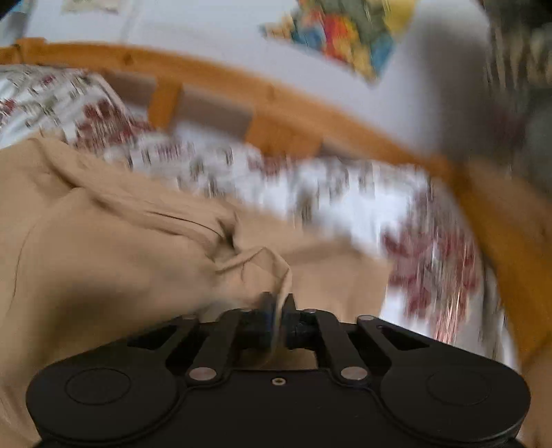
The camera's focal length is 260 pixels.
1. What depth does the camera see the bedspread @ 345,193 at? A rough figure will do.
11 inches
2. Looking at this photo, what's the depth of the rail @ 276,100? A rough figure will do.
15 inches
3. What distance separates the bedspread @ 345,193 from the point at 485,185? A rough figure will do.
11 inches
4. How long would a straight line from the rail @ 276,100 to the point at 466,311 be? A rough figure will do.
16 inches
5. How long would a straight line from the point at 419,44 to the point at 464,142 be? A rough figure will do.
9 inches
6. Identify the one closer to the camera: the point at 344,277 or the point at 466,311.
the point at 344,277
